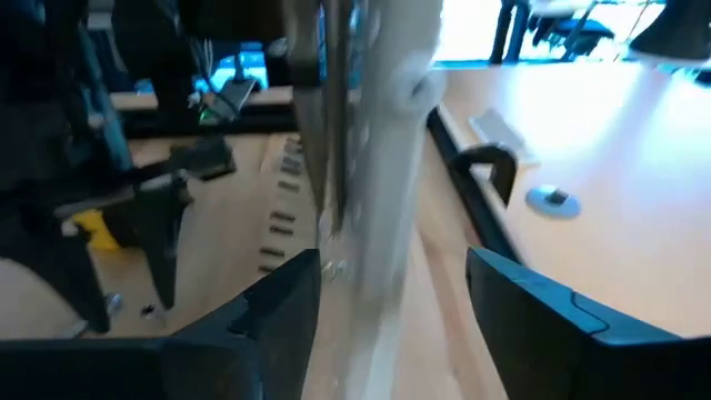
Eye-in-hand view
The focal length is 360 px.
Estimate the real-world distance between pixel (492, 221) and pixel (133, 70). No need to be exact.
roughly 468 mm
If I'm looking through this camera, how far away is pixel (133, 70)? No need to be exact.
roughly 455 mm
What's the range from the camera to pixel (68, 178)? No need to be exact.
roughly 211 mm
What's the depth of pixel (492, 221) in this frame? No need to be exact.
roughly 341 mm
What distance separates pixel (306, 283) from the camera? No need to be exact.
roughly 85 mm
